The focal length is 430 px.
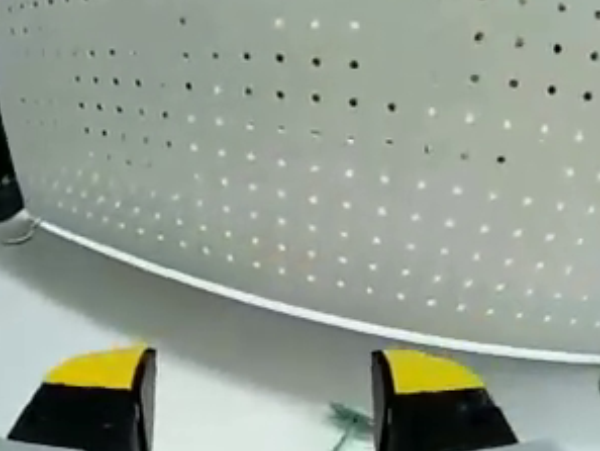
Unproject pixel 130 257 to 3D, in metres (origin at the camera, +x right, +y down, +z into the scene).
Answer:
(-0.183, 0.040, 0.441)

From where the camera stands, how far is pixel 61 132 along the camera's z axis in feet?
1.26

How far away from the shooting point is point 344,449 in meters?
0.28

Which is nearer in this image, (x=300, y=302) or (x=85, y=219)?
(x=300, y=302)

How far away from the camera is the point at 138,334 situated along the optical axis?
0.36 meters

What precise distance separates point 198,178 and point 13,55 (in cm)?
26.2

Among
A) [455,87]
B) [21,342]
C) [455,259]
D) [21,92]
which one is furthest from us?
[21,92]

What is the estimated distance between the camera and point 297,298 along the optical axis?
382mm

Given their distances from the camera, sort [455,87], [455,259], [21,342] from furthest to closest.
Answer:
[21,342] → [455,259] → [455,87]

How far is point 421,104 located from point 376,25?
2.23 inches

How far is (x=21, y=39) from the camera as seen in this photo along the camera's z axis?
1.118ft

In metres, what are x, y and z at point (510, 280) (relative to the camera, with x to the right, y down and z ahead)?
(0.161, 0.047, 0.300)

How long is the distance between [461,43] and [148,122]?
25.2cm

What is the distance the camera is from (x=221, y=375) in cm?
33.0

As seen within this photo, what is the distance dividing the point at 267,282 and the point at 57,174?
26.4 cm

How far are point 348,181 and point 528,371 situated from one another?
23.4 cm

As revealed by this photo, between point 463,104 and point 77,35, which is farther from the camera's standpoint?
point 77,35

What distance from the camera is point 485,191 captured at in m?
0.27

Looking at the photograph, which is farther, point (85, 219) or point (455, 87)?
point (85, 219)

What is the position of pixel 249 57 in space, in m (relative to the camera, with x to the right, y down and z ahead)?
(-0.034, -0.114, 0.275)

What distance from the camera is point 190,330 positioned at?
1.212 feet

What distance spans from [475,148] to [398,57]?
0.252 feet

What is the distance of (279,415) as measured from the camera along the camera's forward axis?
0.30 metres
